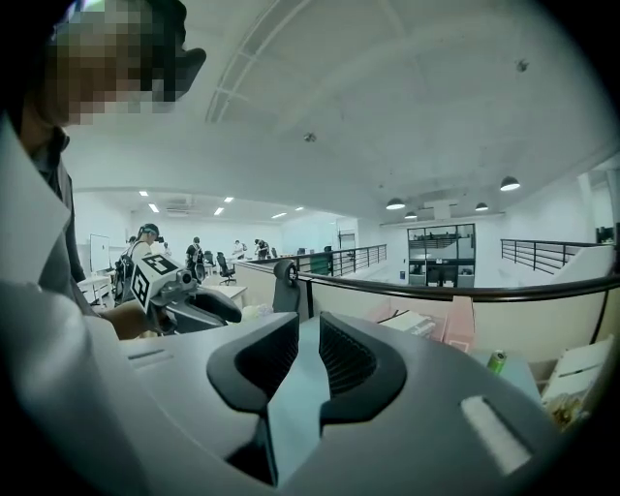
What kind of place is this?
It is a bright, open indoor workspace that looks like an office or lab.
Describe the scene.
A wide-angle view looks past a gripper's dark jaws into a large white room with railings and ceiling lights. A person wearing a cap is close by on the left, next to another gripper-like device with black-and-white square markers. Several other people are in the background near desks and chairs.
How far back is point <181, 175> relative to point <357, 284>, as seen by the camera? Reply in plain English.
The difference in camera distance, point <181, 175> minus point <357, 284>, is 2.5 feet.
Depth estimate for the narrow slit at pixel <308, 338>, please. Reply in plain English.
The photo places the narrow slit at pixel <308, 338> at a depth of 2.4 feet.
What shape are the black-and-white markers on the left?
Square
